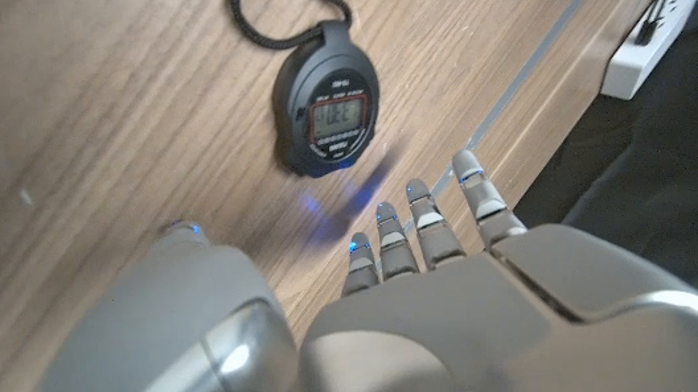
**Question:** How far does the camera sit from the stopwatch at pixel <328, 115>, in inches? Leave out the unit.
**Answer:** 5.7

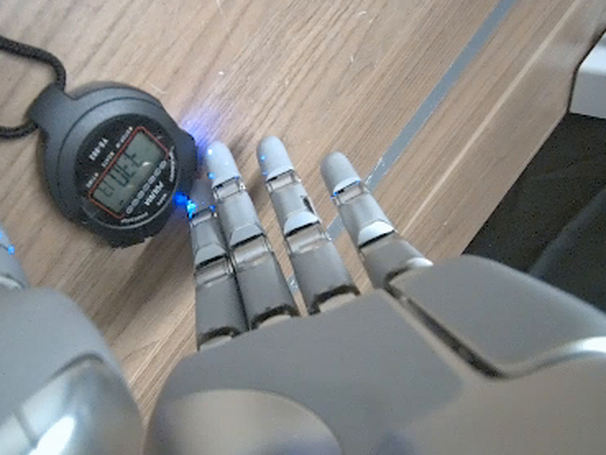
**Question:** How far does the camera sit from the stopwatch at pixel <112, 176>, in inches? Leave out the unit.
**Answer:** 5.3

